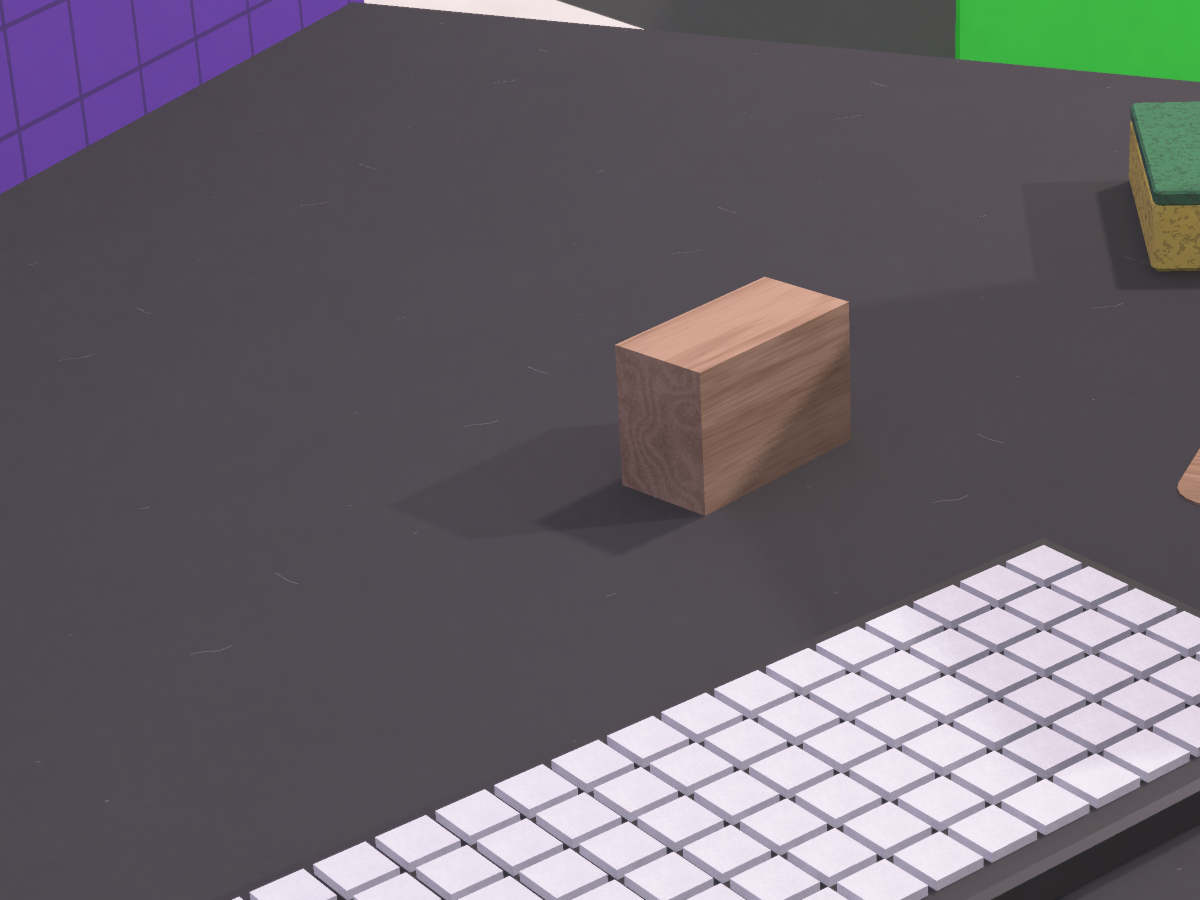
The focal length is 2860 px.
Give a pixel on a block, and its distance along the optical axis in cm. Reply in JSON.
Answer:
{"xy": [733, 394], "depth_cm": 93.5}

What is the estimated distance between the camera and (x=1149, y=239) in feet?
3.662

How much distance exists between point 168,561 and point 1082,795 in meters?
0.328

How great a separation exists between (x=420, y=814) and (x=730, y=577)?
0.177 meters

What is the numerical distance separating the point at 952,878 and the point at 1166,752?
8.2 centimetres

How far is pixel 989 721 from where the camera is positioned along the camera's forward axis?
78.2 centimetres

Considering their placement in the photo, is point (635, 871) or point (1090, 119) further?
point (1090, 119)

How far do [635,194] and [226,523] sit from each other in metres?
0.329

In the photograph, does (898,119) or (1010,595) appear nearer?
(1010,595)

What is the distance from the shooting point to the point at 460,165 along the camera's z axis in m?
1.266

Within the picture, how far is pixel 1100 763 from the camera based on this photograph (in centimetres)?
76.0

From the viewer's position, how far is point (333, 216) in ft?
3.987

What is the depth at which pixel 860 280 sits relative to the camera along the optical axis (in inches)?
44.10

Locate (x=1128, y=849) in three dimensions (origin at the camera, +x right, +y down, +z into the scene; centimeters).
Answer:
(13.7, 10.4, 74.3)

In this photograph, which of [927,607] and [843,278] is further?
[843,278]

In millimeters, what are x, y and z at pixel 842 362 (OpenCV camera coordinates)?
(83, -30, 973)

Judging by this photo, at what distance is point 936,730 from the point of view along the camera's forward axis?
0.779 meters

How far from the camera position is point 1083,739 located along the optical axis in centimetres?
77.1
